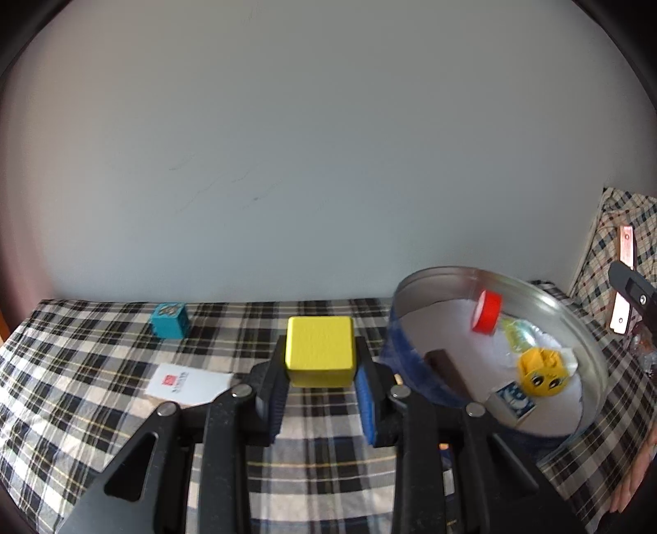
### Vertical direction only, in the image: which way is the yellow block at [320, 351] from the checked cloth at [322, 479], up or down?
up

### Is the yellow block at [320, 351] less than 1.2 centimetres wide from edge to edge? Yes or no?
No.

